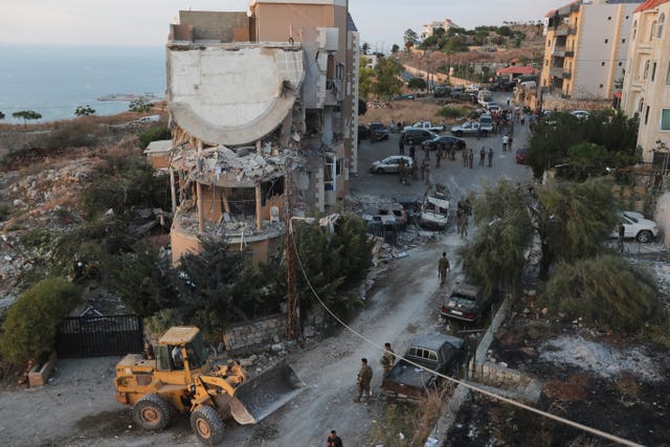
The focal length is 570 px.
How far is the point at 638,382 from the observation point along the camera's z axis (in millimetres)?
12852

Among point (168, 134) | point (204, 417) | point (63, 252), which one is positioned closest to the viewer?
point (204, 417)

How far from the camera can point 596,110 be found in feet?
171

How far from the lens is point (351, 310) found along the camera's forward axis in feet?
59.2

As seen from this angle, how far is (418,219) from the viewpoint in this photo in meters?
27.3

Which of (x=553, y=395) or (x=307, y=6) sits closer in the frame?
(x=553, y=395)

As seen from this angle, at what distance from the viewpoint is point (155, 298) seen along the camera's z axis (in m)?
16.2

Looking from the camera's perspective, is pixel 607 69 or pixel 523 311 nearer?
pixel 523 311

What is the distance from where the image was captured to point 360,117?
6094 centimetres

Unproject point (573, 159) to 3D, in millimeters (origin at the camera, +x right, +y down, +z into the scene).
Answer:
(11486, -3080, 27609)

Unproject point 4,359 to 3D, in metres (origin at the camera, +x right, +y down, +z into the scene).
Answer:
(-9.24, 3.81, 16.02)

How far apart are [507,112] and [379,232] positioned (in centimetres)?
3434

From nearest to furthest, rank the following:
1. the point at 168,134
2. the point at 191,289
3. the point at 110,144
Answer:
the point at 191,289, the point at 168,134, the point at 110,144

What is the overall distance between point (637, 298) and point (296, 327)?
30.7 ft

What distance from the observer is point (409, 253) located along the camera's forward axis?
2373 centimetres

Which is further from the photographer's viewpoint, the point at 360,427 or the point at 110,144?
the point at 110,144

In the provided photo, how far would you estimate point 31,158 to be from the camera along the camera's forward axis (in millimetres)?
43031

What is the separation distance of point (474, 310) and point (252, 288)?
6.52m

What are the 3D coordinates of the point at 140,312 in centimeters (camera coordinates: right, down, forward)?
(-568, 260, 1675)

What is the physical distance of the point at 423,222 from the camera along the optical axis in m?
26.5

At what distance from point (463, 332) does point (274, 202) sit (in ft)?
28.8

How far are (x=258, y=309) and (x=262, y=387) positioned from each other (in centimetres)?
448

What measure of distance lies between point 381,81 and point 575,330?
57735 millimetres
